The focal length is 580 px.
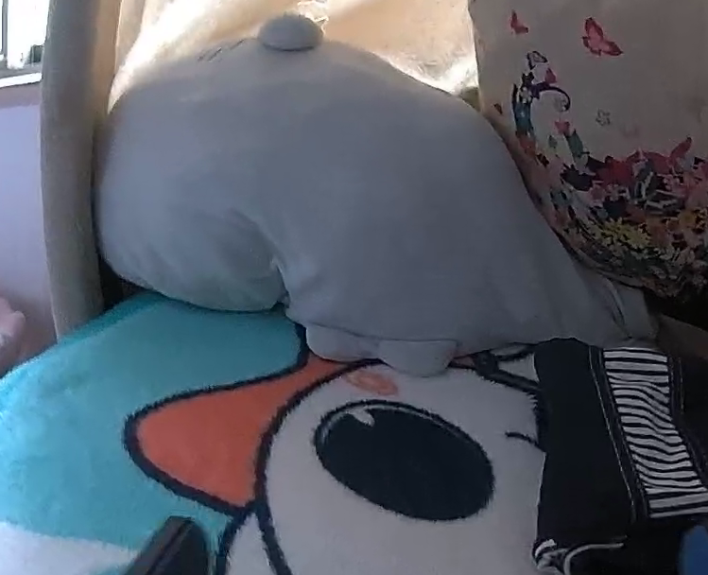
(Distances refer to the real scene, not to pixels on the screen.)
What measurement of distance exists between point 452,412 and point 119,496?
20.2cm

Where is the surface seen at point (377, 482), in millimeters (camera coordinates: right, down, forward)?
(11, 101, 289)

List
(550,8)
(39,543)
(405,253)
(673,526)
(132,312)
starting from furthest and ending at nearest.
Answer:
(132,312)
(405,253)
(550,8)
(39,543)
(673,526)

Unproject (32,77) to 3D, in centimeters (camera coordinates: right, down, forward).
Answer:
(-46.4, -30.5, 69.9)

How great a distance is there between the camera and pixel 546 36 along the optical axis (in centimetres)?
31.7

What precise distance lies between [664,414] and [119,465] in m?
0.292

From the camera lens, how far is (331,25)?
480 millimetres

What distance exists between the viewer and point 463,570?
9.24 inches

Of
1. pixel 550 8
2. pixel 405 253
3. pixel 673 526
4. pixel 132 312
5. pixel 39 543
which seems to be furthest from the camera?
pixel 132 312

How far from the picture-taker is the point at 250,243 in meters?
0.405

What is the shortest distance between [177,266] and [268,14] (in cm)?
22.4

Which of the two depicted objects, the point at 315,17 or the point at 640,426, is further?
the point at 315,17

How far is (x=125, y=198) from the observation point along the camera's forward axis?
0.439 metres

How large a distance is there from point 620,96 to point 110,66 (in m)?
0.404

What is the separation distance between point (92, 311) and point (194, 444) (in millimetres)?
230

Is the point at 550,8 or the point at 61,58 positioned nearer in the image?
the point at 550,8

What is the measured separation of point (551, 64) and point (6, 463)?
40.0 centimetres

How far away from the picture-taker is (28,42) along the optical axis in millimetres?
845

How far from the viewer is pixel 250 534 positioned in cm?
25.2

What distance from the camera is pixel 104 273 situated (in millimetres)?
487

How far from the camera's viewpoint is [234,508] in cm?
26.7

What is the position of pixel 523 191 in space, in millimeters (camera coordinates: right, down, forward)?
(115, -68, 385)

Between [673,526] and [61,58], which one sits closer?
[673,526]
